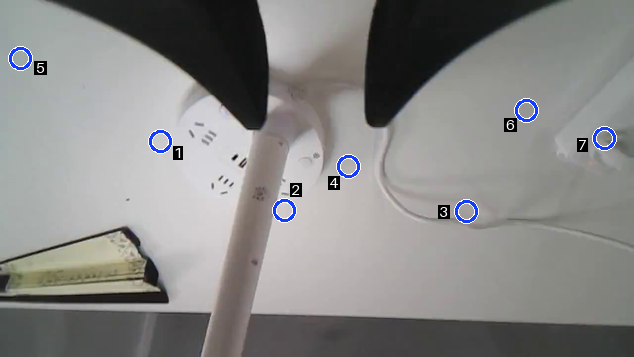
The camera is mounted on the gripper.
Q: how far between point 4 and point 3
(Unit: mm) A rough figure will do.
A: 155 millimeters
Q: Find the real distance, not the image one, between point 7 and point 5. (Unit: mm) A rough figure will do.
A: 530 millimeters
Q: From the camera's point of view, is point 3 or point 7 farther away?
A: point 3
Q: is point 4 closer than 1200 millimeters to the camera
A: yes
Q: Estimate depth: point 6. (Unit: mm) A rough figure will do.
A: 432 millimeters
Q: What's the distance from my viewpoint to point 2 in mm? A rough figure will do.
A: 522 millimeters
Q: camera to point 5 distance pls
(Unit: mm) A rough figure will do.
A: 401 millimeters
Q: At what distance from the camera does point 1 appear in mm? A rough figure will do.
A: 457 millimeters
